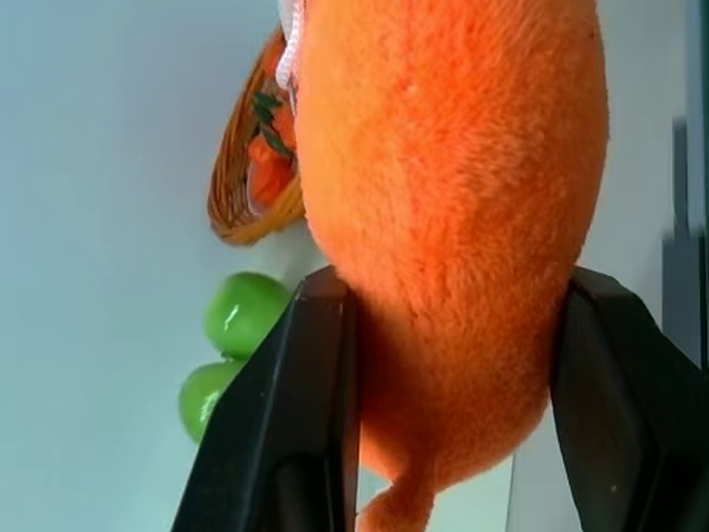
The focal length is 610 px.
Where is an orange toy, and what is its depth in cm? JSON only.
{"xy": [452, 110], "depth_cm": 7.2}
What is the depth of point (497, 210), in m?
0.074
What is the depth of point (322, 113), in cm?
8.0
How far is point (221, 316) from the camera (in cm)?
48.6
